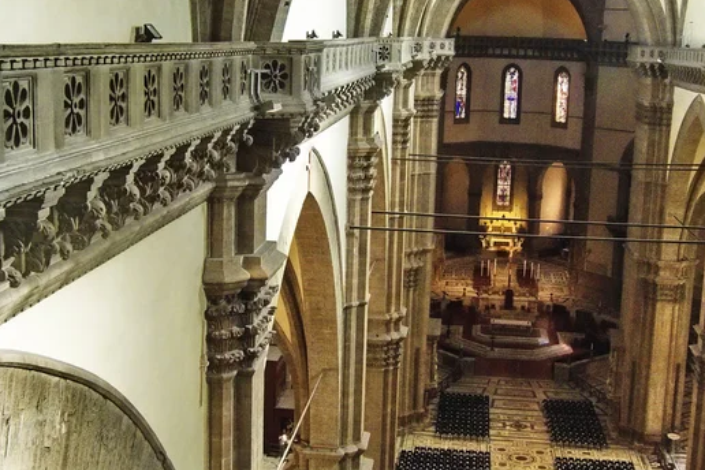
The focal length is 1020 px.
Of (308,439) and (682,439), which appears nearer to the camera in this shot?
(308,439)

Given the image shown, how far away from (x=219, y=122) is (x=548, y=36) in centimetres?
3507

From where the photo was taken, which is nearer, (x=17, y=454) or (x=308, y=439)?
(x=17, y=454)

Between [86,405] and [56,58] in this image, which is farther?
[86,405]

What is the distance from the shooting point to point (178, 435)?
7.17m

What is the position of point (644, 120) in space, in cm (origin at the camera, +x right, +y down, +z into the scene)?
(705, -276, 2473)

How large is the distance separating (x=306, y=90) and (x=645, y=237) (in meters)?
18.2

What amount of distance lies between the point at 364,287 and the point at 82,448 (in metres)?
10.4

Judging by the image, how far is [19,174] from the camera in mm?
3685

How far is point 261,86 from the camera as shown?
7.93 m

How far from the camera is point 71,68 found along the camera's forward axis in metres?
4.24

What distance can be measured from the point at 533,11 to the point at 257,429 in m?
33.6

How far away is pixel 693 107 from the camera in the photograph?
21950mm

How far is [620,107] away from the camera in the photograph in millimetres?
36340

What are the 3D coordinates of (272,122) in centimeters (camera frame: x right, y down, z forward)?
(-61, -86, 777)

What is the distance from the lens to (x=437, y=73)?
25228 millimetres

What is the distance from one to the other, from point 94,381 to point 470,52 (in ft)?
116

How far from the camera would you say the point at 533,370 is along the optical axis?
31.5 metres

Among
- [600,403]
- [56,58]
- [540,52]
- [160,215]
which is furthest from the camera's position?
[540,52]

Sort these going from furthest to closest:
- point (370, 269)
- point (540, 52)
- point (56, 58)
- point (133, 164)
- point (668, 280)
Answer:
point (540, 52) > point (668, 280) > point (370, 269) > point (133, 164) > point (56, 58)

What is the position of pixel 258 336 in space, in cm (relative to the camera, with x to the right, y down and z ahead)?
(-75, 81, 817)

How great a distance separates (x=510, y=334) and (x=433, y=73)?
1109 cm

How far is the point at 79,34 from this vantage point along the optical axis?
17.3ft
